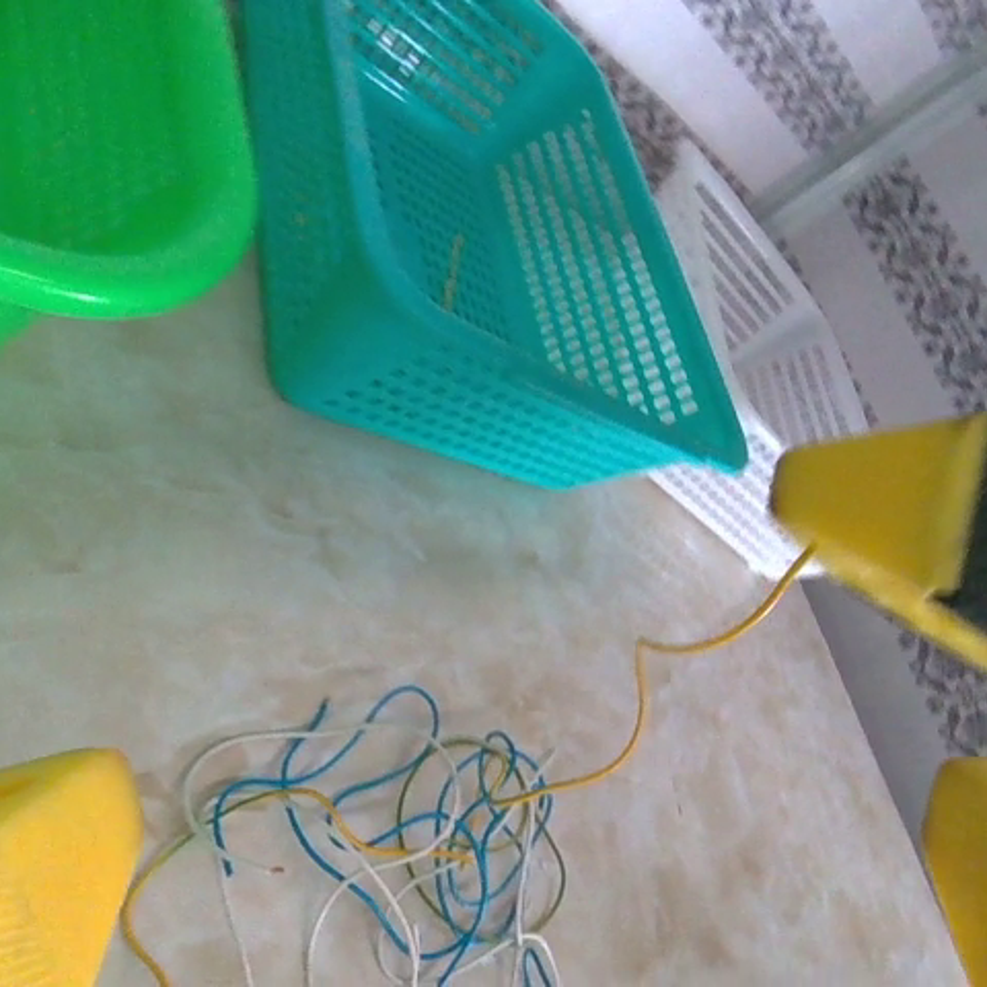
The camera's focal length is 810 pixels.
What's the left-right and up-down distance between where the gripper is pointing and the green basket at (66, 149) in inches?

6.1in to the left, 2.4in up

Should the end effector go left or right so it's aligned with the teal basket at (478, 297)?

left

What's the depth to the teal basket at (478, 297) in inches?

19.8in

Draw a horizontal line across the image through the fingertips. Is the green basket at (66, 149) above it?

yes

